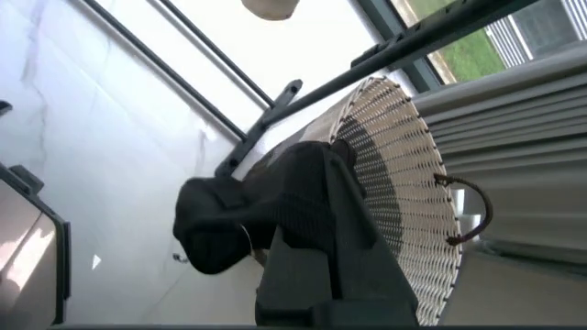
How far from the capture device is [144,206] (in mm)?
672

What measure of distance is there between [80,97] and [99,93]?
0.038m

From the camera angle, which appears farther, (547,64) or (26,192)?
(547,64)

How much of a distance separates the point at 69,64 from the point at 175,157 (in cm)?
28.8

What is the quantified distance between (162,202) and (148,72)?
12.13 inches

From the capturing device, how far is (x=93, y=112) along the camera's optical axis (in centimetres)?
63.3

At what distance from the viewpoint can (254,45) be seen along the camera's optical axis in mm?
824

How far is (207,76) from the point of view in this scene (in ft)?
2.515

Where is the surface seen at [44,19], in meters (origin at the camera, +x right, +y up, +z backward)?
(-0.513, 0.296, -0.608)

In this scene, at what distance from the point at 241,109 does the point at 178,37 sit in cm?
23.5

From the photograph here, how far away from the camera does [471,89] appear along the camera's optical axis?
914 mm

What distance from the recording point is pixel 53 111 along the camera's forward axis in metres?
0.599

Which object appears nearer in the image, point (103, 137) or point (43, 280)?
point (43, 280)

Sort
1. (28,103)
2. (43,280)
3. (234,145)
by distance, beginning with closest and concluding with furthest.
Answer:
1. (43,280)
2. (28,103)
3. (234,145)

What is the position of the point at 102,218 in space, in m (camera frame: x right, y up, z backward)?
(-0.405, -0.120, -0.628)

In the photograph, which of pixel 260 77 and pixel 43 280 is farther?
pixel 260 77

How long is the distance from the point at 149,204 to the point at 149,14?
0.457 meters

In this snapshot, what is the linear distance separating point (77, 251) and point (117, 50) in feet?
1.469

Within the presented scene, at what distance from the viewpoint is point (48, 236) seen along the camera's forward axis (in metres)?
0.426

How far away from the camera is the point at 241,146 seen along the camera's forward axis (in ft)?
2.595

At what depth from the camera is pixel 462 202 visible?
124.7 centimetres

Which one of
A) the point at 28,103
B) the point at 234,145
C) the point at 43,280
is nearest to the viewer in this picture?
the point at 43,280

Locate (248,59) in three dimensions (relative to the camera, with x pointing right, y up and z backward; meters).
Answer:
(-0.119, 0.284, -0.813)
